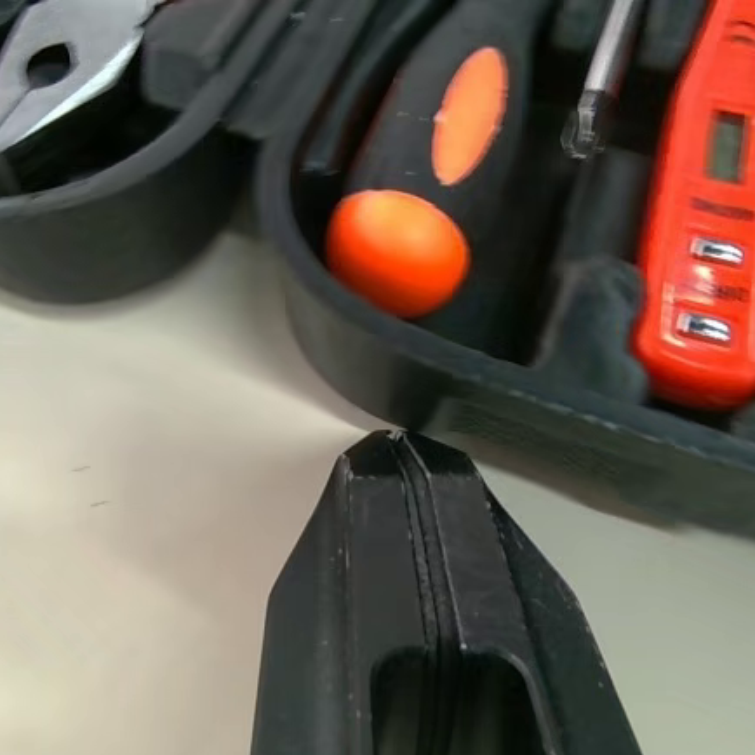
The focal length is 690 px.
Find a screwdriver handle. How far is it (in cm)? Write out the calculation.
Pixel: (442, 146)
Endpoints: (377, 116), (510, 174)
Apparent span = sqrt((510 - 377)^2 + (174 - 116)^2) = 145 px
Physical span: about 2.2 cm
Distance from the camera = focal length * physical span / apparent span = 690 * 2.2 / 145 = 10.5 cm
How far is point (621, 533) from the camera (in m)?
0.10
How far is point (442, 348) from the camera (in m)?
0.08
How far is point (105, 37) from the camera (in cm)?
11.1
